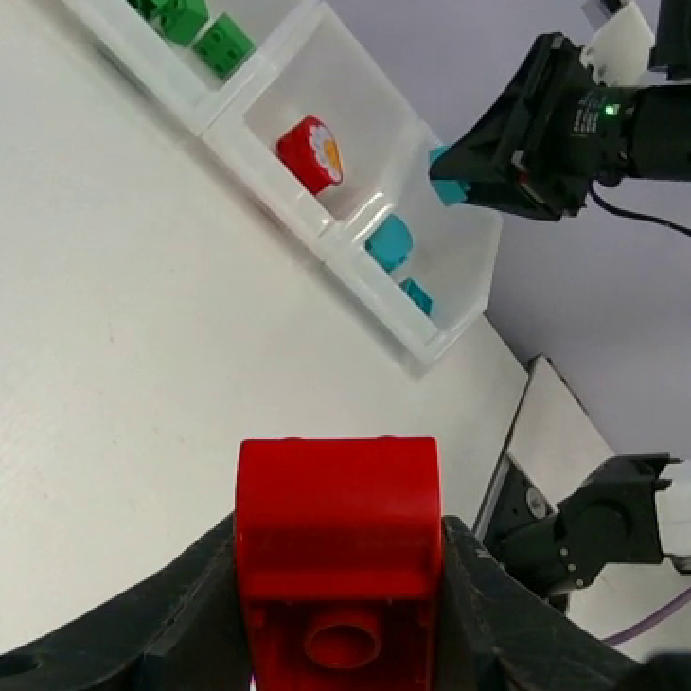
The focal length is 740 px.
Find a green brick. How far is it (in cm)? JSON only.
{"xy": [222, 46], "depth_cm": 54.8}
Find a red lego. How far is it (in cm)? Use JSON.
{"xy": [336, 517], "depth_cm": 11.0}
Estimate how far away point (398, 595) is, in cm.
11.6
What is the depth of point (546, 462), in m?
0.727
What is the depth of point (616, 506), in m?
0.516
